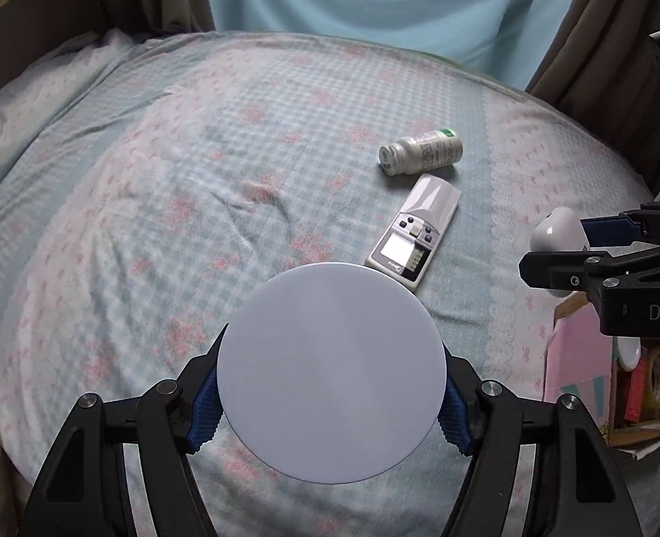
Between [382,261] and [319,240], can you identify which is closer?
[382,261]

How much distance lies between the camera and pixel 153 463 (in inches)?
1.90

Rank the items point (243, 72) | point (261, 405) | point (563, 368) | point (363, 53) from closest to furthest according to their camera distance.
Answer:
point (261, 405)
point (563, 368)
point (243, 72)
point (363, 53)

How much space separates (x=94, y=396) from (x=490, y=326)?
1.048ft

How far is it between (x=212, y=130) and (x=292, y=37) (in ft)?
1.200

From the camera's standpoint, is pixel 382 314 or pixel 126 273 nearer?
pixel 382 314

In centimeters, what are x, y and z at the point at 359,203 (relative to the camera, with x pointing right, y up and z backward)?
(3.3, 7.4, -33.1)

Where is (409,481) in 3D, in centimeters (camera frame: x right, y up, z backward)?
(6.9, -18.6, -20.1)

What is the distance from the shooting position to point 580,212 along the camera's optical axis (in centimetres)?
35.0

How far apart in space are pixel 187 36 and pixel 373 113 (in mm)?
604

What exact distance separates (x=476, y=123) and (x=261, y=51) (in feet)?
1.547

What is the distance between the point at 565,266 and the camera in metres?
0.107

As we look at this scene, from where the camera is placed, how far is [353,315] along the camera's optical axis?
3.37 inches

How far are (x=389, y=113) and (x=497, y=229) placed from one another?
0.243 m

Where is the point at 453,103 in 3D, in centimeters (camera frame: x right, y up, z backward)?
(22.7, 30.0, -44.8)

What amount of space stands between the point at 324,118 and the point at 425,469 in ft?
1.475

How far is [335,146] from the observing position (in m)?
0.370

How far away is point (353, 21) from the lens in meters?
0.692

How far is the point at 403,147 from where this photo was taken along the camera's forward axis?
0.330m

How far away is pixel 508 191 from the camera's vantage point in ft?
1.174

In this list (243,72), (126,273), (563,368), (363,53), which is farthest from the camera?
(363,53)

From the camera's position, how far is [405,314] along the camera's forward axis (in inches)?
3.41

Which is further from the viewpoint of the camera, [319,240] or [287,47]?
[287,47]
